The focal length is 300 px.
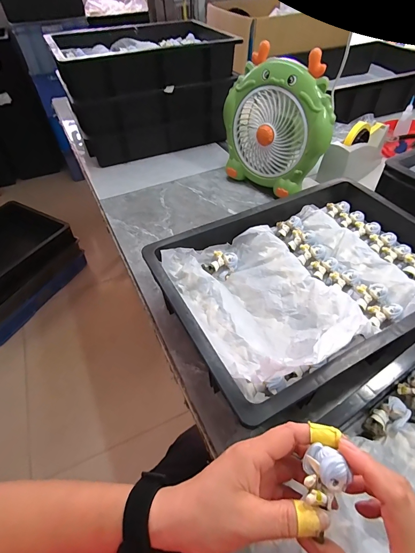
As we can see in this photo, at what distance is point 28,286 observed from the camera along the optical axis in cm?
159.9

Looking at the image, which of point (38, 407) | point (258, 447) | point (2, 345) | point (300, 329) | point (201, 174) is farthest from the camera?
point (2, 345)

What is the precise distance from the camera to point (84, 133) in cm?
76.9

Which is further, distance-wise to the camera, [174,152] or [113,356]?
[113,356]

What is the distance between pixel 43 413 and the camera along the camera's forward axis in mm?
1398

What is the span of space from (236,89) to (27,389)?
1531mm

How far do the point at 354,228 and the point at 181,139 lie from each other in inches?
20.95

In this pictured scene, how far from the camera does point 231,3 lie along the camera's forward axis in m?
1.20

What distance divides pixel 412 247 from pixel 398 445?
32.3 centimetres

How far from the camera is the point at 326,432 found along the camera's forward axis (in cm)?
23.5

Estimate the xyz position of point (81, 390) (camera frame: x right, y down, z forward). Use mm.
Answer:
(-603, 544, 1449)

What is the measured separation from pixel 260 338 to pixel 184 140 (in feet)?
2.16

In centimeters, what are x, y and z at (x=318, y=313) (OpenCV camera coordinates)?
(15.6, 5.2, 42.7)

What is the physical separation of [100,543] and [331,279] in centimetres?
42.9

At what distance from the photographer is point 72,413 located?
1.40 meters

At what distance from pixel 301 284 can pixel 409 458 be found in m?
0.24

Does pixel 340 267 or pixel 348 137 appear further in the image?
pixel 348 137

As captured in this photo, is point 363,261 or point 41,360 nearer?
point 363,261

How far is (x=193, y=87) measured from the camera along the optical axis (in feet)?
2.45

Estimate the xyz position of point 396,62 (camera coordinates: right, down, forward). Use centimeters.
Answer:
(74.3, -84.4, 119.3)

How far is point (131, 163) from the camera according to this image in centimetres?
83.9

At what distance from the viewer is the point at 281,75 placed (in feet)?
1.85

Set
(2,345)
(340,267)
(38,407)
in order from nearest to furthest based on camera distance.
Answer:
(340,267), (38,407), (2,345)
